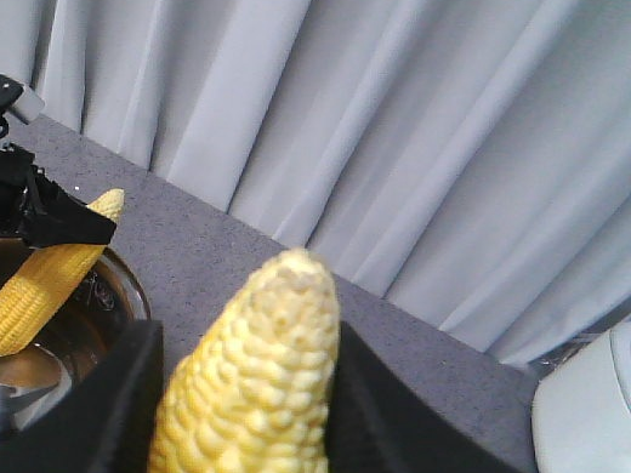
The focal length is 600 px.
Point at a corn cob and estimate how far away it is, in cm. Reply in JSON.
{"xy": [236, 457], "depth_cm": 9.3}
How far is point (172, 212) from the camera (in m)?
0.833
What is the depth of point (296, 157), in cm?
80.3
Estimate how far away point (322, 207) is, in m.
0.793
